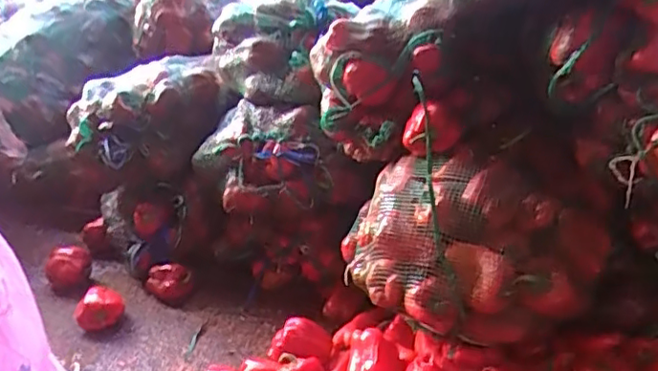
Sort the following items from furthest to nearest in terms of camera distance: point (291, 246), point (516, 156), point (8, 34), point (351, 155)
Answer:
point (8, 34), point (291, 246), point (351, 155), point (516, 156)

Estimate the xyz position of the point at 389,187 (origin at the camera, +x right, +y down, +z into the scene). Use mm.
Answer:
(105, 4, 1056)

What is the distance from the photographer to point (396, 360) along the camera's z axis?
3.634 ft

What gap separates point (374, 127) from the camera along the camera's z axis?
1090 mm

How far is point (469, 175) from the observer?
3.407 ft

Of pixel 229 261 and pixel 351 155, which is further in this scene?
pixel 229 261

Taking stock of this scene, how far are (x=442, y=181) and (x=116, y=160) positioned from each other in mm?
764

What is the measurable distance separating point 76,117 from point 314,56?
662 millimetres

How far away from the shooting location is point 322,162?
4.124 ft

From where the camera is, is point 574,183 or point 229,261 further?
point 229,261

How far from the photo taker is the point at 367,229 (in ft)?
3.54

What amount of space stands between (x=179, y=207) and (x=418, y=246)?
2.306ft

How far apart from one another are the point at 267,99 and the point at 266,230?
29.8 centimetres

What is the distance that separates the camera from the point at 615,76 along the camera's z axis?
1.04m

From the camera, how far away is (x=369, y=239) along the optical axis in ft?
3.41

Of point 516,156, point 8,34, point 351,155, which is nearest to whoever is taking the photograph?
point 516,156

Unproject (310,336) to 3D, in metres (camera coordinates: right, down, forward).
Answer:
(-0.035, 0.281, 1.143)

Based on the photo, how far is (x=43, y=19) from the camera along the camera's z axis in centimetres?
182.9

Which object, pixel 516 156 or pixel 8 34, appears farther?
pixel 8 34

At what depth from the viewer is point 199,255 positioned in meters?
1.44

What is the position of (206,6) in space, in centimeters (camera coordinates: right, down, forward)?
(-34.6, -50.5, 172.1)

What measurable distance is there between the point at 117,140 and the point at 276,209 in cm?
40.3

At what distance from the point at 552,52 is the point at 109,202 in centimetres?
111.3
